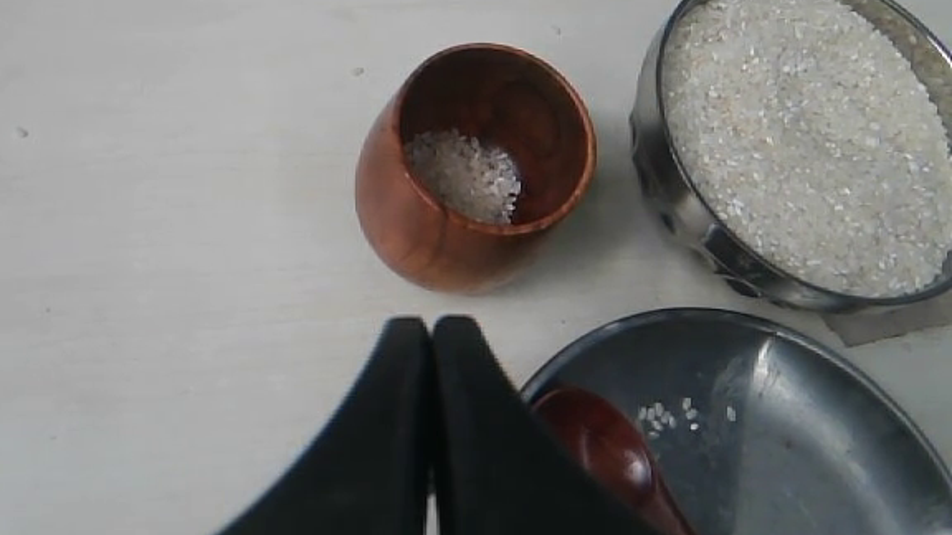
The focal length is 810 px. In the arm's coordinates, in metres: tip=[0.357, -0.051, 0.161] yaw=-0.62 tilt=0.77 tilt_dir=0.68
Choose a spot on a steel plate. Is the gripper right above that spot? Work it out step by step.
Steel plate: pixel (817, 492)
Spot straight below the gripper: (297, 437)
Error right in the image ≈ 0.192 m
Error up in the image ≈ -0.018 m
Image right, in the arm's axes = (cos(yaw), sin(yaw)) = (cos(-0.62), sin(-0.62)) = (0.814, -0.581)
Image up, in the arm's axes = (-sin(yaw), cos(yaw)) = (0.581, 0.814)
Move = error right × image right + error up × image up = 0.192 × (0.814, -0.581) + (-0.018) × (0.581, 0.814) = (0.146, -0.126) m
Target = tip + move = (0.357, -0.051) + (0.146, -0.126) = (0.503, -0.177) m
Distance to move = √(0.146² + (-0.126)²) = 0.193 m
Lined up (within 0.02 m)? 0.193 ≥ 0.02, so no
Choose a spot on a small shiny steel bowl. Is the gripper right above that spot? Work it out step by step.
Small shiny steel bowl: pixel (685, 215)
Spot straight below the gripper: (297, 437)
Error right in the image ≈ 0.125 m
Error up in the image ≈ 0.072 m
Image right, in the arm's axes = (cos(yaw), sin(yaw)) = (cos(-0.62), sin(-0.62)) = (0.814, -0.581)
Image up, in the arm's axes = (-sin(yaw), cos(yaw)) = (0.581, 0.814)
Move = error right × image right + error up × image up = 0.125 × (0.814, -0.581) + 0.072 × (0.581, 0.814) = (0.144, -0.014) m
Target = tip + move = (0.357, -0.051) + (0.144, -0.014) = (0.501, -0.065) m
Distance to move = √(0.144² + (-0.014)²) = 0.145 m
Lined up (within 0.02 m)? 0.145 ≥ 0.02, so no
